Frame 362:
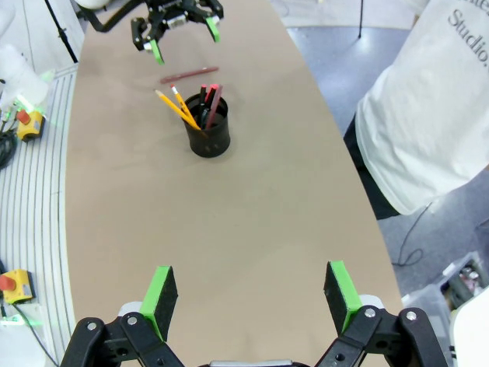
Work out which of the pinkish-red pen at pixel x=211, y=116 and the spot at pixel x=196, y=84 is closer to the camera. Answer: pinkish-red pen at pixel x=211, y=116
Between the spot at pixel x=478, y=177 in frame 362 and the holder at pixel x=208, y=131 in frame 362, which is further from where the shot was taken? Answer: spot at pixel x=478, y=177 in frame 362
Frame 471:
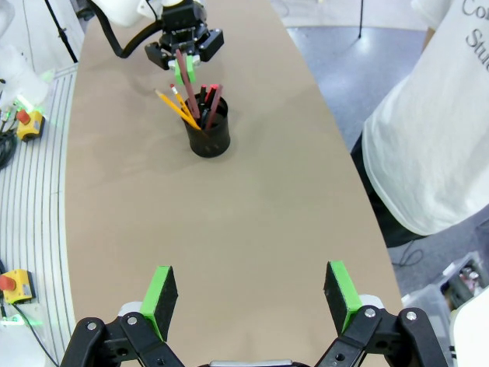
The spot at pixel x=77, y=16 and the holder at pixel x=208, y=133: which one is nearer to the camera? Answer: holder at pixel x=208, y=133
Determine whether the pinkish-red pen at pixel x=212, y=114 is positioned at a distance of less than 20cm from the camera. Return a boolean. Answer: false
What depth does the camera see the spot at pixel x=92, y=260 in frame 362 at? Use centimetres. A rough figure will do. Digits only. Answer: 47
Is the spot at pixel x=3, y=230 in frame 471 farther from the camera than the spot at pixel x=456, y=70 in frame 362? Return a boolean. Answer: true
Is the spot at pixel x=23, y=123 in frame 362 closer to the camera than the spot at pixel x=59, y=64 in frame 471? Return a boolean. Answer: true
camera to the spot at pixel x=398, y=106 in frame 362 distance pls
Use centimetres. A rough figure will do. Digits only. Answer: 52
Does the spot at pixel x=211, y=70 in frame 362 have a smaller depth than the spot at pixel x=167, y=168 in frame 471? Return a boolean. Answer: false
